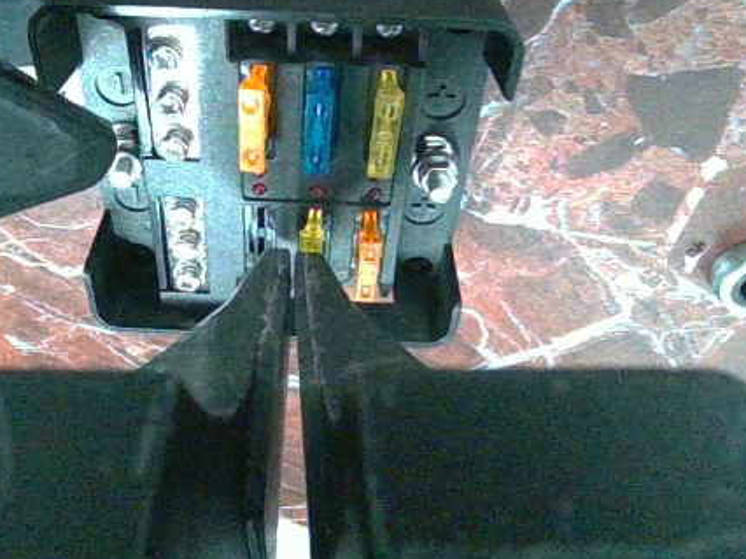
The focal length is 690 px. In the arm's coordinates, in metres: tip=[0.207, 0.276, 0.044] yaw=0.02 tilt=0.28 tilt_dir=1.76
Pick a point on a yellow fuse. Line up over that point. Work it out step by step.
Yellow fuse: pixel (387, 99)
Where the gripper would land: (274, 237)
Gap right in the picture ~ 0.023 m
Gap up in the picture ~ 0.040 m
Picture right, in the arm's axes = (cos(yaw), sin(yaw)) = (cos(0.02), sin(0.02)) = (1.000, 0.020)
Picture up, in the arm's axes = (-sin(yaw), cos(yaw)) = (-0.020, 1.000)
Move = gap right * picture right + gap up * picture up = 0.023 * (1.000, 0.020) + 0.040 * (-0.020, 1.000) = (0.022, 0.040) m
Goal = tip + move = (0.207, 0.276) + (0.022, 0.040) = (0.229, 0.316) m
Distance to move = sqrt(0.022**2 + 0.040**2) = 0.046 m
Already lined up (within 0.02 m)? 0.046 >= 0.02, so no
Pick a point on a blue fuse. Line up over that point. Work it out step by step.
Blue fuse: pixel (321, 99)
Where the gripper would land: (274, 237)
Gap right in the picture ~ 0.011 m
Gap up in the picture ~ 0.040 m
Picture right, in the arm's axes = (cos(yaw), sin(yaw)) = (cos(0.02), sin(0.02)) = (1.000, 0.020)
Picture up, in the arm's axes = (-sin(yaw), cos(yaw)) = (-0.020, 1.000)
Move = gap right * picture right + gap up * picture up = 0.011 * (1.000, 0.020) + 0.040 * (-0.020, 1.000) = (0.010, 0.040) m
Goal = tip + move = (0.207, 0.276) + (0.010, 0.040) = (0.217, 0.316) m
Distance to move = sqrt(0.010**2 + 0.040**2) = 0.041 m
Already lined up (within 0.02 m)? 0.041 >= 0.02, so no
